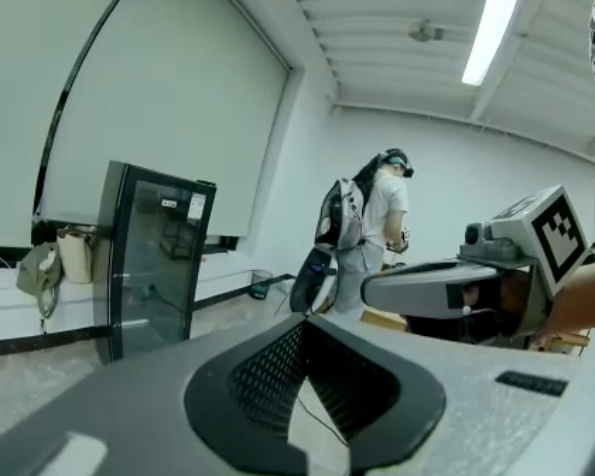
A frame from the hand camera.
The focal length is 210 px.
Input: Does the spot at (373,86) appear deeper in the image than the spot at (235,50)? (Y/N)
Output: Y
Input: What depth does the camera see the spot at (267,163) at? Reply in plain English.
Output: The spot at (267,163) has a depth from the camera of 208 cm.
Input: distance from camera to the spot at (286,253)? Reply in plain English.
Output: From where the picture was taken, the spot at (286,253) is about 276 cm away.
Input: Tell me how far it is between the spot at (286,253) and the spot at (252,286). Reply in plain English.
Output: The spot at (252,286) lies at a distance from the spot at (286,253) of about 67 cm.
Input: Tell me how far into the scene the spot at (328,71) sits, measured from the camera. Reply in plain English.
Output: Seen from the camera, the spot at (328,71) lies at a depth of 218 cm.
Input: How much distance lies between the spot at (267,163) and the spot at (239,267), point to point? Reply in plain English.
Output: distance from the spot at (267,163) to the spot at (239,267) is roughly 109 cm
